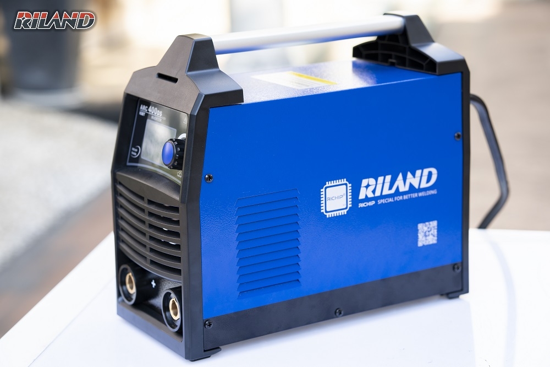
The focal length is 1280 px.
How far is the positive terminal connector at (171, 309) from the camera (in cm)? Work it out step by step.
Endpoints: (172, 288), (173, 331)
Real size ≈ 3.6 cm
Size in pixels = √((173 − 172)² + (331 − 288)²) = 43 px
Depth = focal length × real size ÷ size in pixels = 1280 × 3.6 ÷ 43 = 107.2 cm
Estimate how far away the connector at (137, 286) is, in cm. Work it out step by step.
Endpoints: (132, 263), (131, 305)
Real size ≈ 3.7 cm
Size in pixels = √((132 − 131)² + (305 − 263)²) = 42 px
Depth = focal length × real size ÷ size in pixels = 1280 × 3.7 ÷ 42 = 112.8 cm
